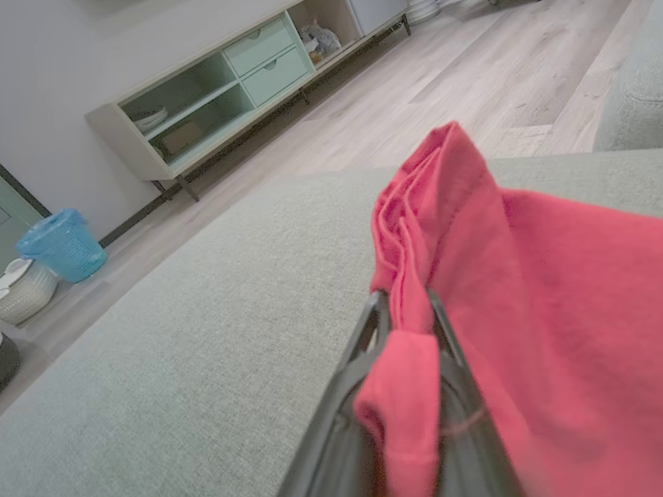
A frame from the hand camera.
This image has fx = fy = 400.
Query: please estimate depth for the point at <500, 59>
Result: about 1616 mm
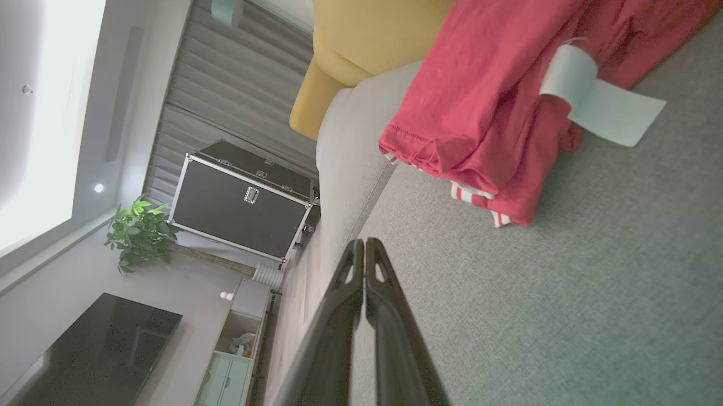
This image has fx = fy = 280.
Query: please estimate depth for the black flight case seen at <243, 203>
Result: about 2634 mm
